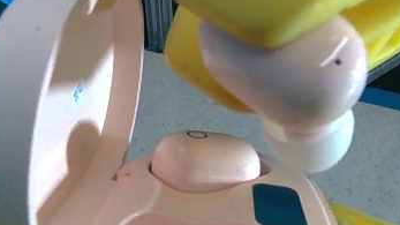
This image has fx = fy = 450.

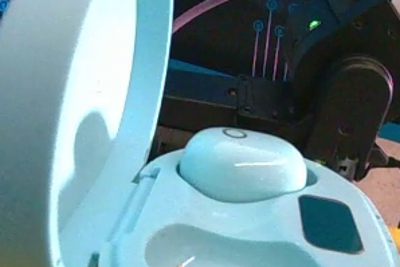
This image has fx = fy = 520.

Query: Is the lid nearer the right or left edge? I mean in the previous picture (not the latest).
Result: Left
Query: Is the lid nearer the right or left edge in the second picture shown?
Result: Left
